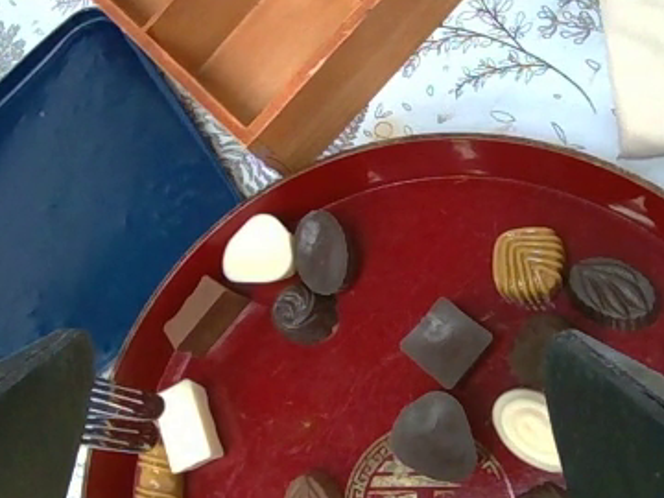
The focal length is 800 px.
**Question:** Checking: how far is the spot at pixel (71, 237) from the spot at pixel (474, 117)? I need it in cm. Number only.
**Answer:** 21.9

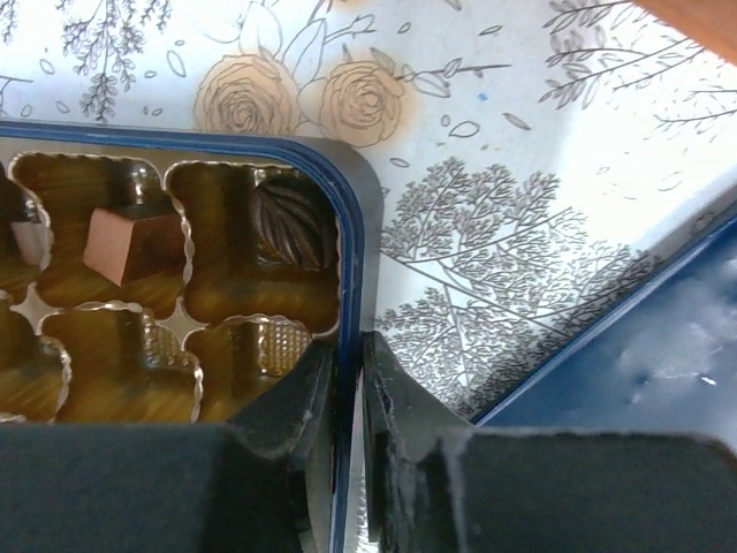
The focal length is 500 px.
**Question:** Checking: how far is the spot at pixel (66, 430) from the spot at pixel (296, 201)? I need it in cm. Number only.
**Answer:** 12.9

